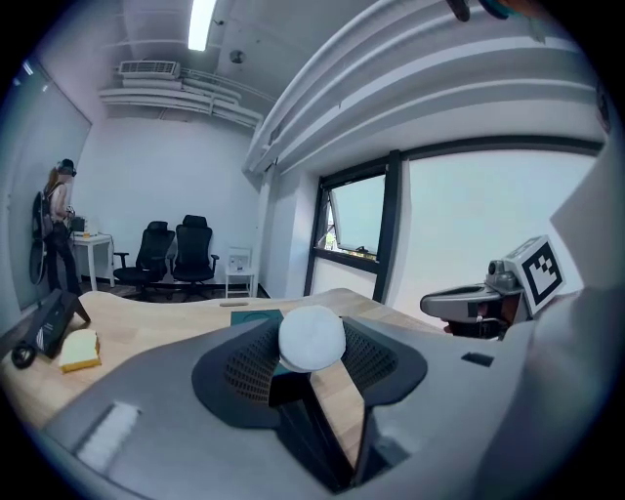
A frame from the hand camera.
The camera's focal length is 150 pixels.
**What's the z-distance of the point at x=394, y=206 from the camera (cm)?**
96.1 centimetres

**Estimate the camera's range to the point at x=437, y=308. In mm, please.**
155 millimetres

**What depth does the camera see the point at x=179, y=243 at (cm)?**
164.1 centimetres

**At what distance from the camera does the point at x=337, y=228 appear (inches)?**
72.7 inches

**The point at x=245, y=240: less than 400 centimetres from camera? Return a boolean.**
true

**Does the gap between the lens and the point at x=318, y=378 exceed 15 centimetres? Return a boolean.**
true

